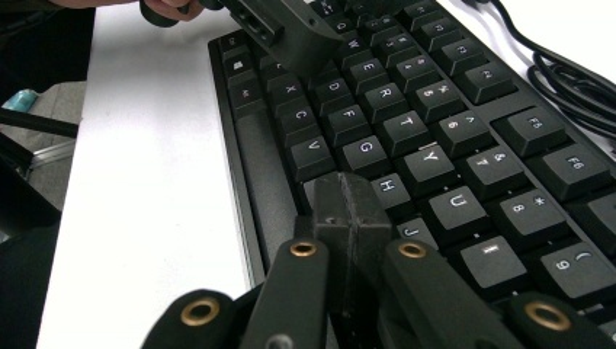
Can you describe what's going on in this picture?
A dark gripper with brass-coloured fittings reaches over a computer keyboard on a pale table. Another dark device pokes in from the top, with part of a hand near it, and a coiled cable lies off to the right.
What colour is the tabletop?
White
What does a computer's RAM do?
It temporarily holds the data and programs the computer is currently using.
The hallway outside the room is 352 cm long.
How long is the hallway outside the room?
352 cm
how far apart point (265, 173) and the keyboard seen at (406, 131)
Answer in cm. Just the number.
5.8
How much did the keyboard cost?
I can't tell its price from the photo.
